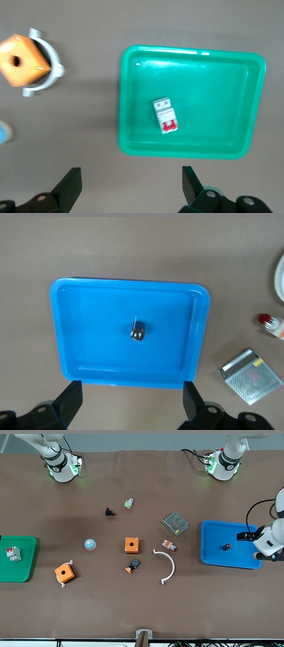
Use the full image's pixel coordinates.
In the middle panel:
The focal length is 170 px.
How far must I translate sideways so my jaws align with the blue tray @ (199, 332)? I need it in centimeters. 14 to the right
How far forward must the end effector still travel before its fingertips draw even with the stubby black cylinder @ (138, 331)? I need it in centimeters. 20
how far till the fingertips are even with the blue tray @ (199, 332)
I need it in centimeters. 22
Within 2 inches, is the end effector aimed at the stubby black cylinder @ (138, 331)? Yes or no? Yes.
